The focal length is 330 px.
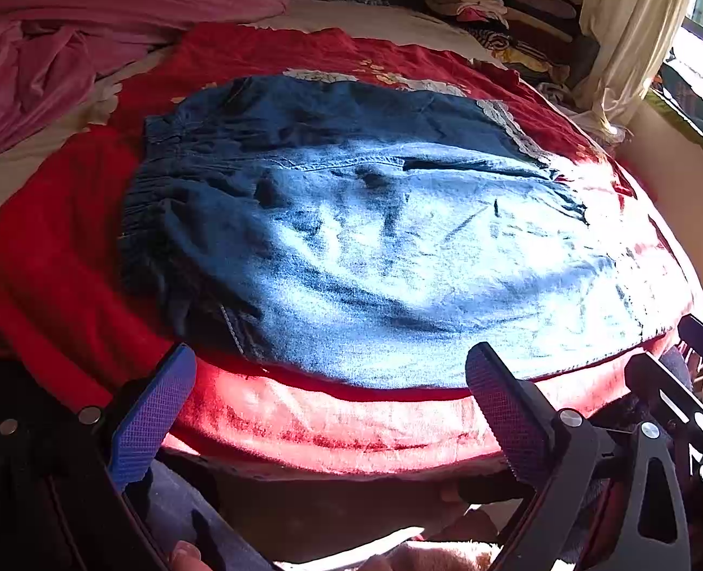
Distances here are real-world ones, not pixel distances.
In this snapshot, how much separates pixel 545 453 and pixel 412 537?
584 mm

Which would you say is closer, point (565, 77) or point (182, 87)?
point (182, 87)

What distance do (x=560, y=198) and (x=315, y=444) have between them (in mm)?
343

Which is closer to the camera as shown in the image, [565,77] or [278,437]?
[278,437]

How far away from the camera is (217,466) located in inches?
7.22

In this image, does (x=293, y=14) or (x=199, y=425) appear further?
(x=293, y=14)

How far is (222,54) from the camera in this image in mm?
455

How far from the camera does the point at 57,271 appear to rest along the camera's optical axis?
16.4cm

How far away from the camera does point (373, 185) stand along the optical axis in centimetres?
24.9

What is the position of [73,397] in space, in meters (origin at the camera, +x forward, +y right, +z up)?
(0.142, -0.166, -0.074)

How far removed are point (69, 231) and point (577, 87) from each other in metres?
2.144

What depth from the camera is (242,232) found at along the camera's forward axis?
18.7 centimetres

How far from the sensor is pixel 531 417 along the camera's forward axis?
0.238 ft

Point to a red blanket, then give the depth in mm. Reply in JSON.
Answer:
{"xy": [52, 257], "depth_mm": 168}

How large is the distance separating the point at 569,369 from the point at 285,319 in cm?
21.4

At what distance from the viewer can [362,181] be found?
25.3cm

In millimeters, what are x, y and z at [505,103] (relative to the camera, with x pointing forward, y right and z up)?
(498, 289, 324)

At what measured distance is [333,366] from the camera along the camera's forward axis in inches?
6.83

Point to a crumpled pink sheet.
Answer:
(57,35)
